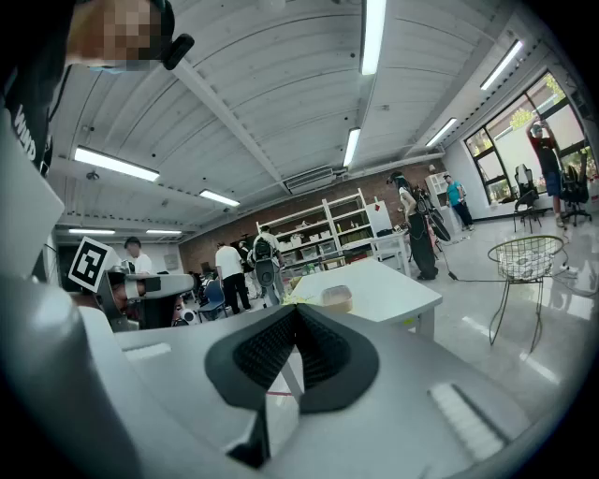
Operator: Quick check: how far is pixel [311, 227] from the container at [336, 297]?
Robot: approx. 342 cm
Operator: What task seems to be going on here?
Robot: Someone seems to be using or testing a gripper near a white table, but the exact task isn't clear.
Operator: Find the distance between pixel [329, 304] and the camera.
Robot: approx. 47 cm
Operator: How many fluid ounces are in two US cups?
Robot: There are 16 US fluid ounces in two US cups.
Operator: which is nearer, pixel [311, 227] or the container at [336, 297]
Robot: the container at [336, 297]
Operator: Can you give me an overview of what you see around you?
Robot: I see a large indoor workspace with a white ceiling, long fluorescent lights and a brick wall lined with white shelves. Several people are standing around the room, and there is a white table ahead of my gripper. On the right there are big windows and a wire-frame chair on a shiny floor.
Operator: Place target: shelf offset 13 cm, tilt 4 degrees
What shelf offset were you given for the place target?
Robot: 13 cm
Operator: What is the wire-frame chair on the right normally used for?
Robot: It is normally used for sitting on.
